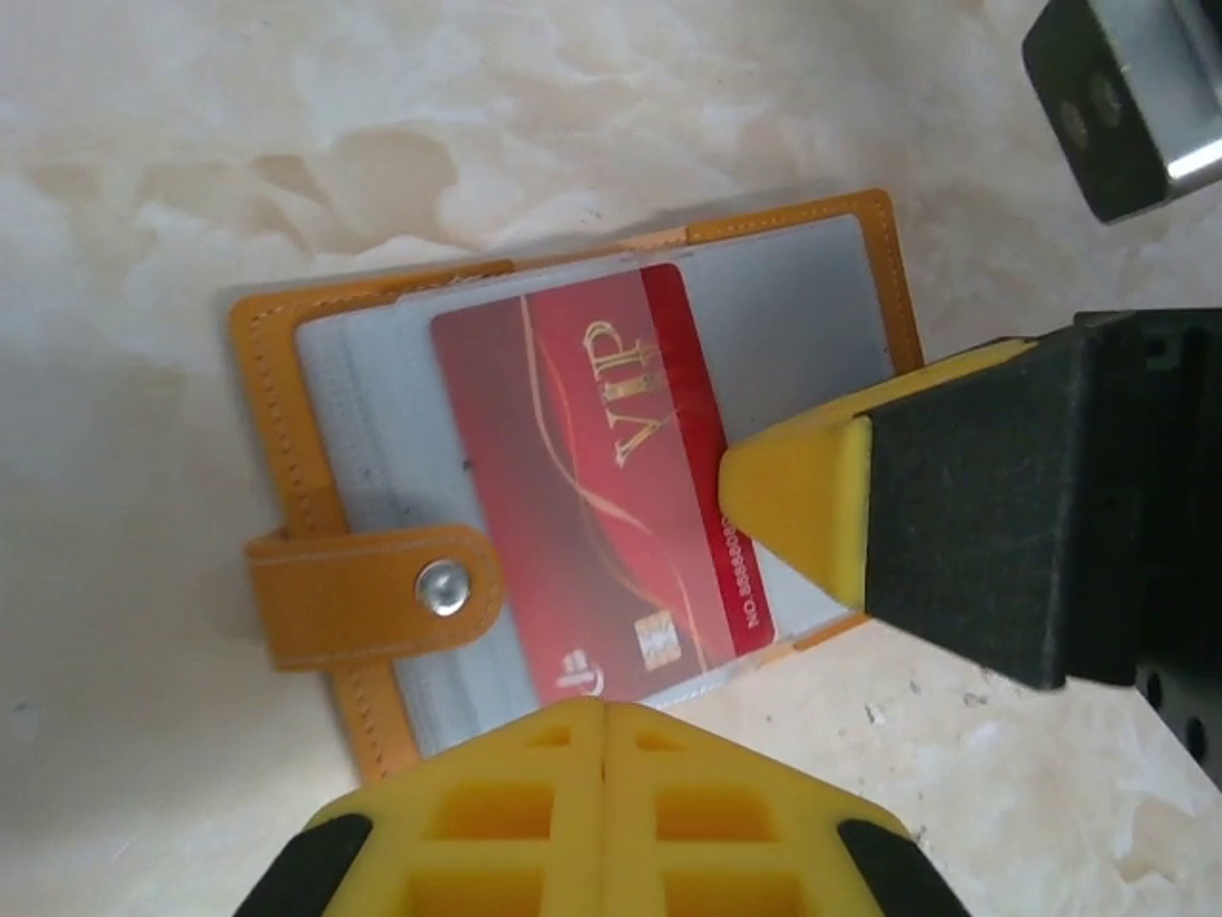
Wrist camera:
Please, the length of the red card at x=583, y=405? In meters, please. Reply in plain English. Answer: At its longest, the red card at x=583, y=405 measures roughly 0.085 meters.
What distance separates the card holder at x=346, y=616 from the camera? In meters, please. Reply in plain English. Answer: Measured from the camera, the card holder at x=346, y=616 is 0.122 meters away.
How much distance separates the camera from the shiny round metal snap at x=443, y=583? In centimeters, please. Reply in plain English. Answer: The distance from the camera to the shiny round metal snap at x=443, y=583 is 12.8 centimeters.
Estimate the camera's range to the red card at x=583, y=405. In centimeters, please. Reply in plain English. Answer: The estimated depth of the red card at x=583, y=405 from the camera is 15.1 centimeters.
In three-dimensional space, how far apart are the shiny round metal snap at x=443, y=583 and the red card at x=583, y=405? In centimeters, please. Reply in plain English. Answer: As the crow flies, the shiny round metal snap at x=443, y=583 to the red card at x=583, y=405 is 4.6 centimeters.
